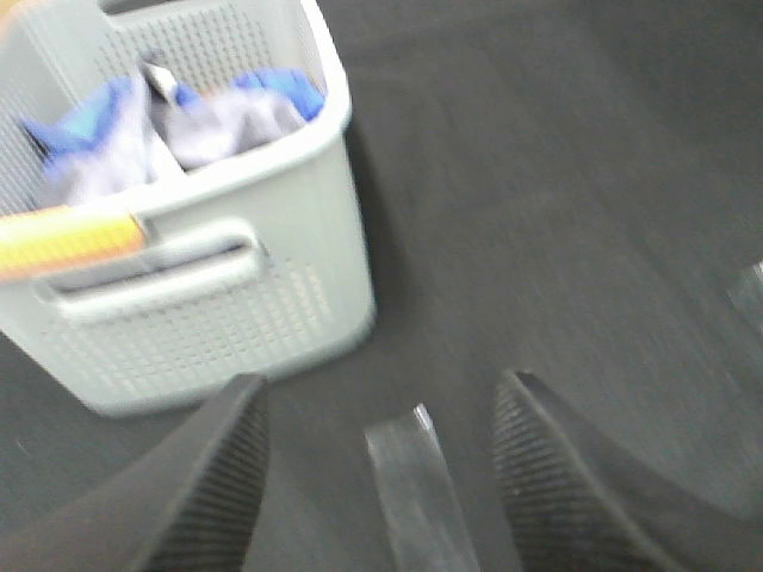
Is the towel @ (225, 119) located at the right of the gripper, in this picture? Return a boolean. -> false
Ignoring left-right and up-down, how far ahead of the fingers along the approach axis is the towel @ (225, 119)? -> 40 cm
